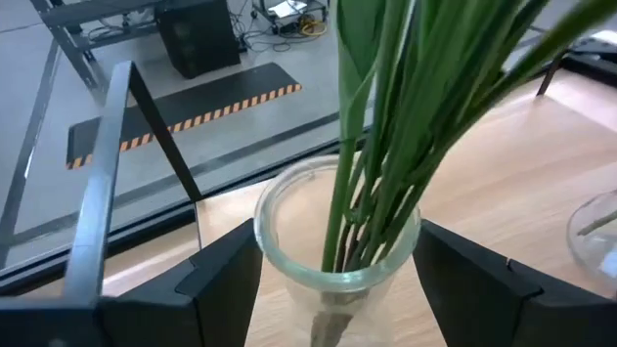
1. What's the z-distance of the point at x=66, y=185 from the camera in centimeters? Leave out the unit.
170.9
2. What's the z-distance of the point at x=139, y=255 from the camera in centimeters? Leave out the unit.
32.1
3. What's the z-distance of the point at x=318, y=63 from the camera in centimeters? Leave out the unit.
244.2
